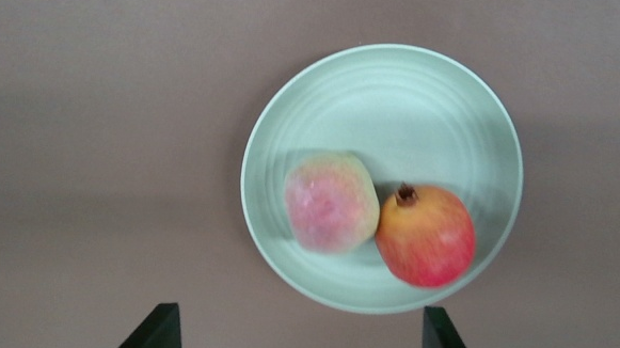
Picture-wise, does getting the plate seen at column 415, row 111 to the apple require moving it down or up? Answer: down
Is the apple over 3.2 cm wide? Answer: yep
